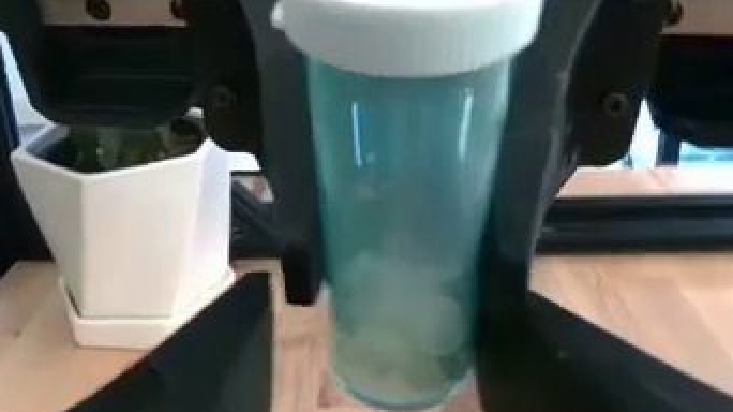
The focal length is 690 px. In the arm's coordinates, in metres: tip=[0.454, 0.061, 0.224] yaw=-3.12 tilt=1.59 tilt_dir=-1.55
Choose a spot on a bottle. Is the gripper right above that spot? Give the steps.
Bottle: pixel (406, 179)
Where the gripper would land: (381, 295)
Offset right in the image ~ 0.002 m
Offset up in the image ~ -0.017 m (as if seen from straight overhead; perspective puts the point's pixel above the landing spot)
Image right, in the arm's axes = (cos(yaw), sin(yaw)) = (cos(-3.12), sin(-3.12)) = (-1.000, -0.022)
Image up, in the arm's axes = (-sin(yaw), cos(yaw)) = (0.022, -1.000)
Move = offset right * image right + offset up * image up = 0.002 * (-1.000, -0.022) + (-0.017) * (0.022, -1.000) = (-0.002, 0.017) m
New position = tip + move = (0.454, 0.061) + (-0.002, 0.017) = (0.452, 0.078) m
Distance to move = sqrt((-0.002)**2 + 0.017**2) = 0.017 m
Lined up (within 0.02 m)? 0.017 < 0.02, so yes
